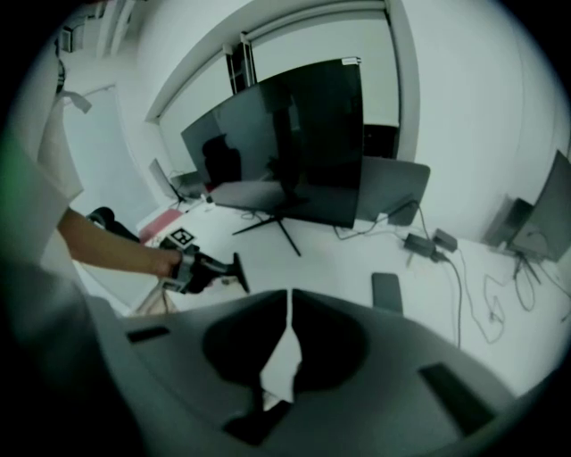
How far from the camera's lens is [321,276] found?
0.360 metres

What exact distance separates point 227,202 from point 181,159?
1.238 meters

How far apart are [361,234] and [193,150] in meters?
0.714

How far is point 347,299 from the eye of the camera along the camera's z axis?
0.968 ft

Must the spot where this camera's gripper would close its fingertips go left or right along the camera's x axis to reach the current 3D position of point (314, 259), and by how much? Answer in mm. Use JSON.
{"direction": "right", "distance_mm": 86}

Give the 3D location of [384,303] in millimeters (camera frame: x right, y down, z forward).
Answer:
(230, 185, 256)

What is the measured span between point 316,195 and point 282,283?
256 millimetres

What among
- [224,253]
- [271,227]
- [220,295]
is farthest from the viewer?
[271,227]

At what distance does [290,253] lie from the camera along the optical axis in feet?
1.446

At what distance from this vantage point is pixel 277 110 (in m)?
0.222

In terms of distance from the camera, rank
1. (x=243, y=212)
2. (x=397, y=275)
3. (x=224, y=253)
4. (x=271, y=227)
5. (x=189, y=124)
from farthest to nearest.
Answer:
1. (x=189, y=124)
2. (x=243, y=212)
3. (x=271, y=227)
4. (x=224, y=253)
5. (x=397, y=275)

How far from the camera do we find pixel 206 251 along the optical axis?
51.5 centimetres

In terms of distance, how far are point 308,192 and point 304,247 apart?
200 mm

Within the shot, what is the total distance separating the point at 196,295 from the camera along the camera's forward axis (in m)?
0.358

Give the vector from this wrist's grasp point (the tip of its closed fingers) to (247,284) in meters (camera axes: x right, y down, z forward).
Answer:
(-0.117, 0.122, 0.268)

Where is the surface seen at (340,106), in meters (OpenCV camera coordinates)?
(0.087, -0.203, 0.175)

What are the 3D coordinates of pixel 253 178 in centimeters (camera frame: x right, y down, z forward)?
(-10.5, -14.1, 38.3)

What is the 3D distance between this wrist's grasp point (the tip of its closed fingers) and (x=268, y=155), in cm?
30.5

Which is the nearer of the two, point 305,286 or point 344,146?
point 344,146

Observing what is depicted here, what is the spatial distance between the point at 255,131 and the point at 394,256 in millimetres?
525

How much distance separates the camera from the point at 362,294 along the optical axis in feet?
0.971

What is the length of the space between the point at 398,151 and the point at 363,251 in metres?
0.525

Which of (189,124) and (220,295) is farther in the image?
(189,124)

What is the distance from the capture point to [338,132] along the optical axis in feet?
0.681

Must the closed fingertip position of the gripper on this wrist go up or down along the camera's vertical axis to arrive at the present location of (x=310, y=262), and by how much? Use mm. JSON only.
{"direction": "down", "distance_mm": 60}

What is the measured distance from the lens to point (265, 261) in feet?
1.415
